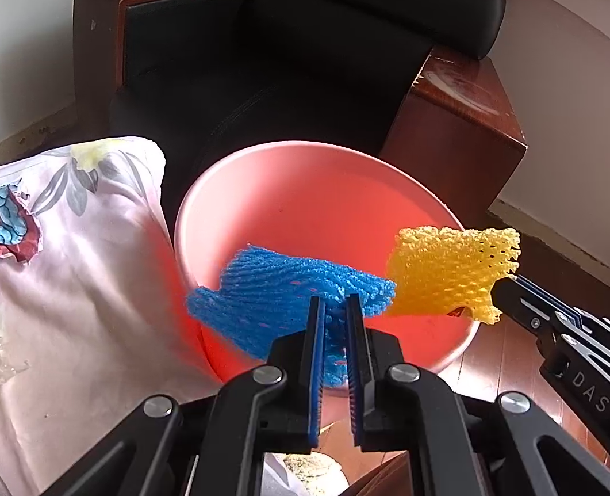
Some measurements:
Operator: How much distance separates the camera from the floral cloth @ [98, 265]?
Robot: About 8 inches.
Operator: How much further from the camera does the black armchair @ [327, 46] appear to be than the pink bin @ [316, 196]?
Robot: About 18 inches.
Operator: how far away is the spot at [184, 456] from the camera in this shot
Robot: About 3 inches.
